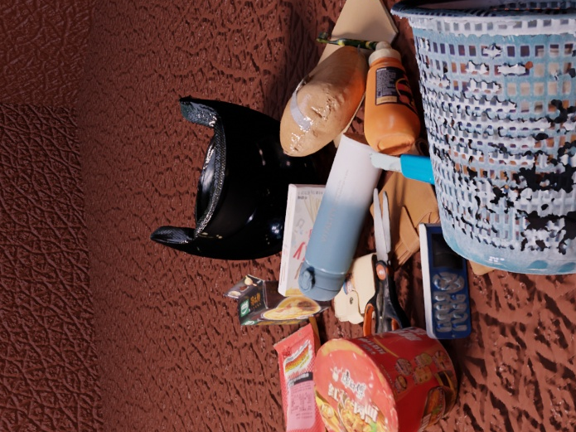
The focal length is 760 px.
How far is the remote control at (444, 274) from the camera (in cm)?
81.3
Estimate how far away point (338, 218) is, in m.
0.949
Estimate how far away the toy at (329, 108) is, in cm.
100.2
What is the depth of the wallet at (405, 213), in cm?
89.9
